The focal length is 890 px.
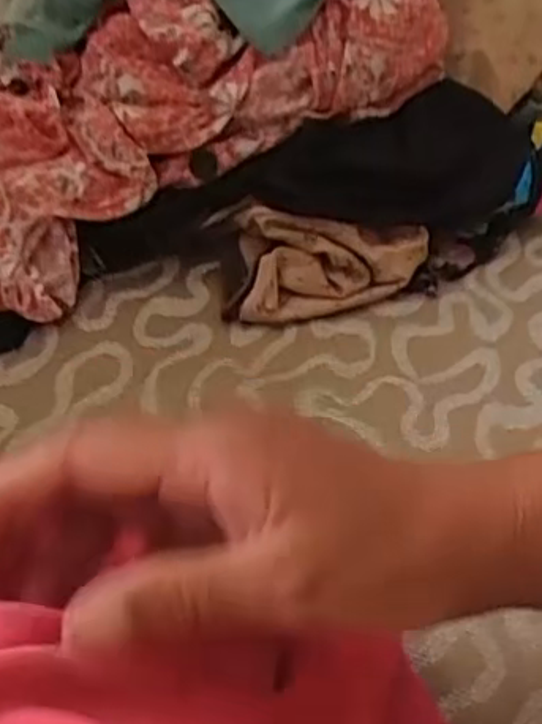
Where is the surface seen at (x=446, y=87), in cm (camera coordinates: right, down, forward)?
(10.7, -16.3, 54.8)

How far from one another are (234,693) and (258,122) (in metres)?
0.35

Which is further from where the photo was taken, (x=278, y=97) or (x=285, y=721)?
(x=278, y=97)

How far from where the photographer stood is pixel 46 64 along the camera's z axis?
0.57 metres

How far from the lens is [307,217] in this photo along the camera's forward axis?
49.6 cm

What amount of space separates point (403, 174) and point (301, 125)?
64 mm

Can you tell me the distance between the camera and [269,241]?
507 mm

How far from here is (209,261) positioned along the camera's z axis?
1.730 feet

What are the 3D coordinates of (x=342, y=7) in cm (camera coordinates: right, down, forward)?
(4.1, -19.2, 51.0)

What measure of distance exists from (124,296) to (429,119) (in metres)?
0.20

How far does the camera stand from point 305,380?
0.46 metres

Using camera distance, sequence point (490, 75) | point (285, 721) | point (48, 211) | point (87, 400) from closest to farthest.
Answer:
1. point (285, 721)
2. point (87, 400)
3. point (48, 211)
4. point (490, 75)

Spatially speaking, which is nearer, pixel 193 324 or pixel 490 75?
pixel 193 324

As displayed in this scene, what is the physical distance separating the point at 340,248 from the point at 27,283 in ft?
0.54

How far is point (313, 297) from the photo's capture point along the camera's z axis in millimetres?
495

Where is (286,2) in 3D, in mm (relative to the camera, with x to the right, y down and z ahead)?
(11, -188, 499)

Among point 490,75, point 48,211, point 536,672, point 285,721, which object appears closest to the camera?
point 285,721

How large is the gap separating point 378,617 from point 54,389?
274mm

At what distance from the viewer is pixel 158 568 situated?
236mm

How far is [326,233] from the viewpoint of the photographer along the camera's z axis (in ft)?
1.63

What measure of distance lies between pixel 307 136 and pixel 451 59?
0.13 metres

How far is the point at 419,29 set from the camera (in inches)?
20.61

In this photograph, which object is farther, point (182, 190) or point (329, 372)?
point (182, 190)
